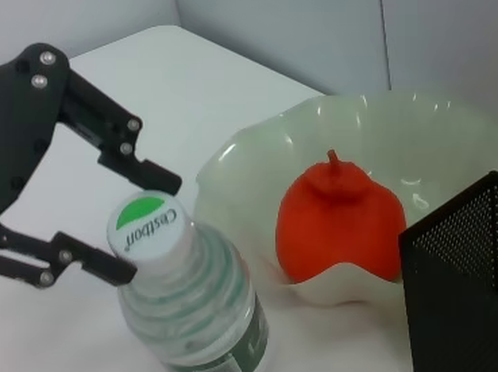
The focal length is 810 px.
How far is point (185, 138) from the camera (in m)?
0.72
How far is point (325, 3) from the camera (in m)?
0.71
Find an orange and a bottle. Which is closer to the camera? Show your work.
Orange: at (335, 217), depth ≈ 50.5 cm
Bottle: at (196, 329), depth ≈ 42.1 cm
Depths: 42.1 < 50.5
Answer: bottle
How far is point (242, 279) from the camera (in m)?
0.43
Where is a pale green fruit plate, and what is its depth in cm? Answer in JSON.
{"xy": [451, 136], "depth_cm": 58.3}
